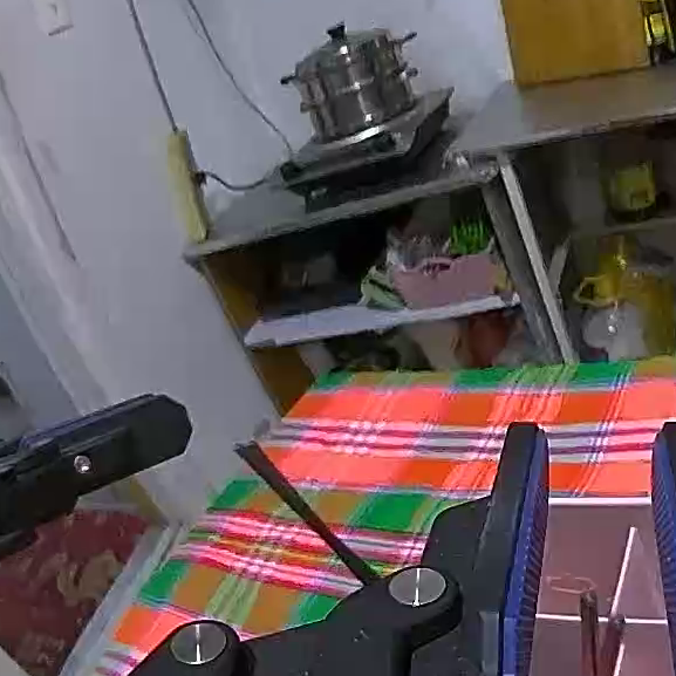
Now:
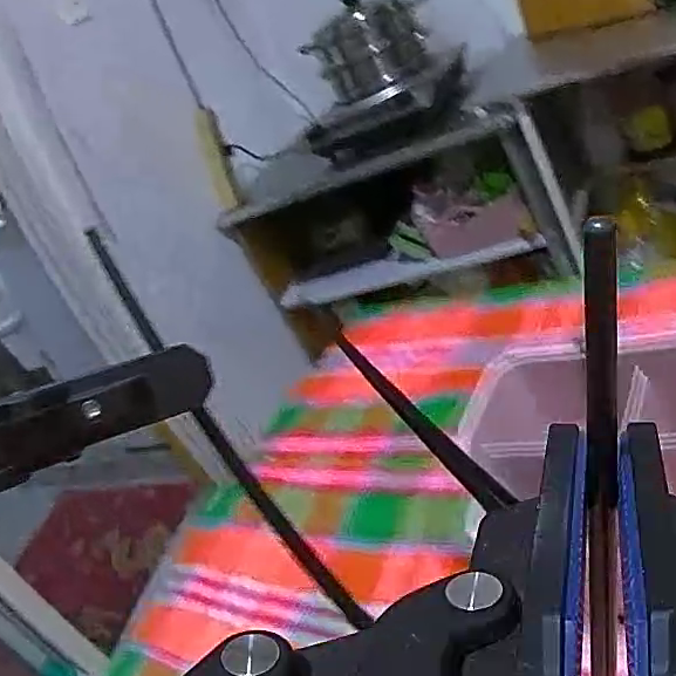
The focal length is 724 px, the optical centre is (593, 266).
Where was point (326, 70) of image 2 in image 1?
[306, 104]
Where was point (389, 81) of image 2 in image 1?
[370, 121]
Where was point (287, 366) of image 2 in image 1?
[249, 405]
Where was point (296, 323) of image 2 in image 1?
[259, 362]
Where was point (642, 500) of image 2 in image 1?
on the gripper
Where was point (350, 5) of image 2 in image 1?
[337, 37]
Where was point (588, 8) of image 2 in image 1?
[581, 60]
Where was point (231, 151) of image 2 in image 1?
[203, 178]
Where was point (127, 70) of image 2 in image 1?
[102, 86]
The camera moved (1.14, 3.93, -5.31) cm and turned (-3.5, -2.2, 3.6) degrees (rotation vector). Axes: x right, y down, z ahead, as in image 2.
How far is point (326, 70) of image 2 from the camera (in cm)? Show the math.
In image 1: (306, 104)
Lens distortion: too large to triangulate
Depth: about 147.0 cm
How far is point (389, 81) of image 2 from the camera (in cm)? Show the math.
In image 1: (370, 121)
Lens distortion: too large to triangulate
Depth: about 145.8 cm
